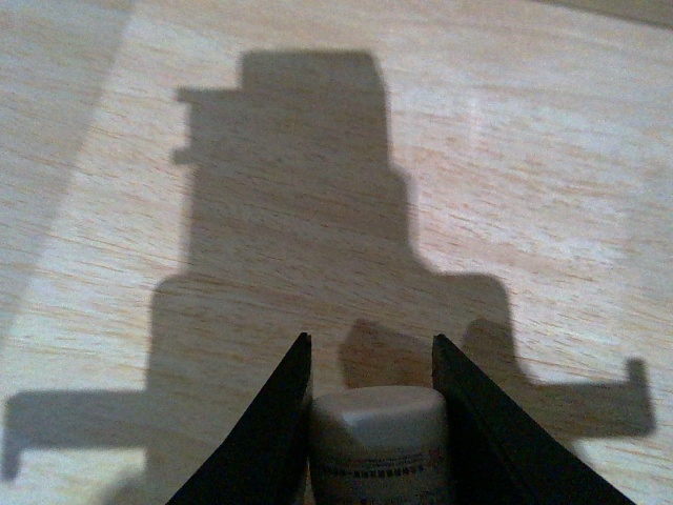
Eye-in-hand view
What's farther from the viewpoint: the drawer floor at pixel (505, 158) or the medicine bottle at pixel (379, 443)? The drawer floor.
Which one is more in the foreground, the spot at (172, 324) or the spot at (437, 467)? The spot at (437, 467).
Less than 6 centimeters from the camera: is that where the spot at (93, 419) is? Reply YES or NO. NO.
does the camera sit more than 6 centimeters from the spot at (528, 275)
Reply YES or NO. YES.
